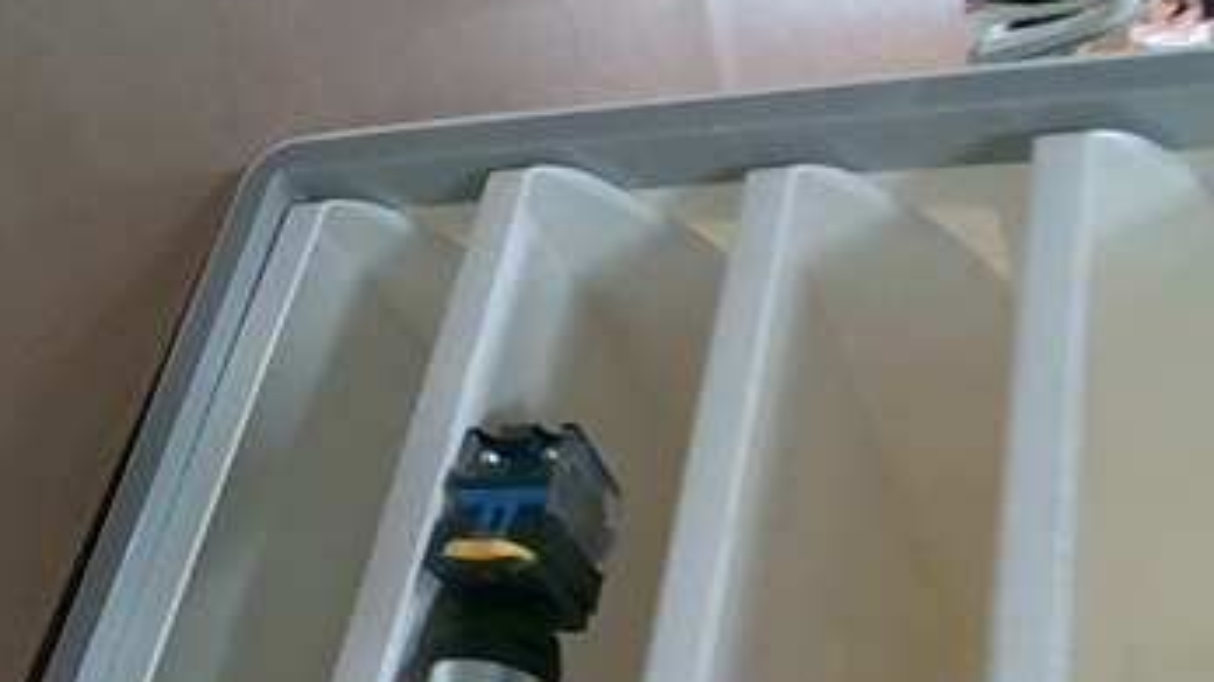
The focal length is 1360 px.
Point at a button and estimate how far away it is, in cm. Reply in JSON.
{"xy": [502, 606], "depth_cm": 29.5}
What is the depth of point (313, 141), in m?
0.372
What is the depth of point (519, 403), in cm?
32.7
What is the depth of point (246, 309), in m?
0.358
